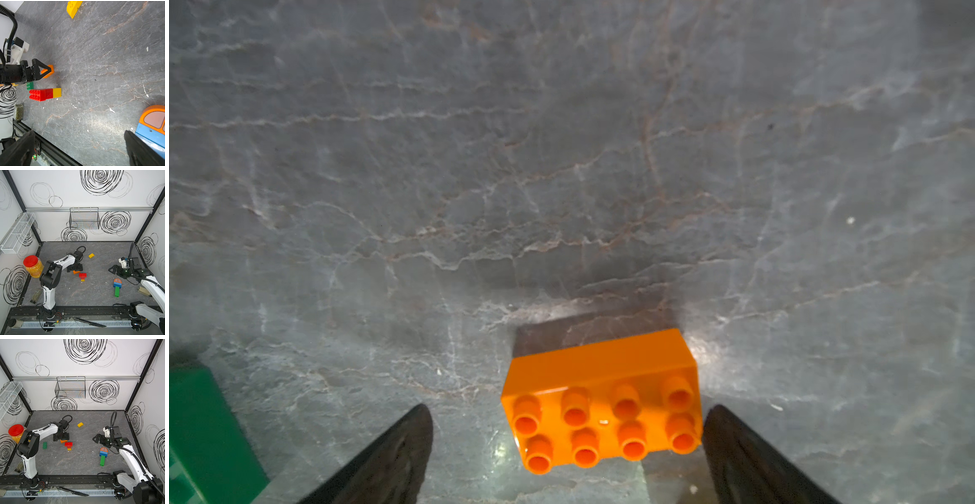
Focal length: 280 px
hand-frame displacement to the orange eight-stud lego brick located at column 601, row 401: Right by 1 cm, then up by 1 cm, then back by 0 cm.
